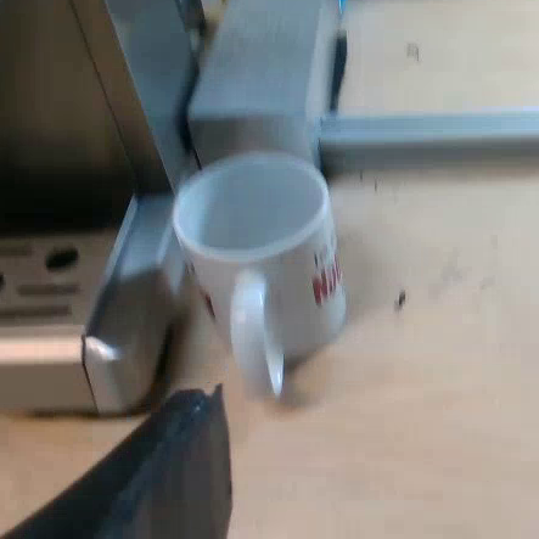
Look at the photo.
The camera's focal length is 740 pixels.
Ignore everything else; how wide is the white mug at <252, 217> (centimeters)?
roughly 7.5 cm
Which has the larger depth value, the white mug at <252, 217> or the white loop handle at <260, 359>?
the white mug
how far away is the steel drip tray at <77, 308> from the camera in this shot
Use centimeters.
roughly 39.2 cm
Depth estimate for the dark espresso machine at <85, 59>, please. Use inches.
roughly 15.8 in
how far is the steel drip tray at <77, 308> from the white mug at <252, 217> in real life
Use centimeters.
roughly 10.7 cm
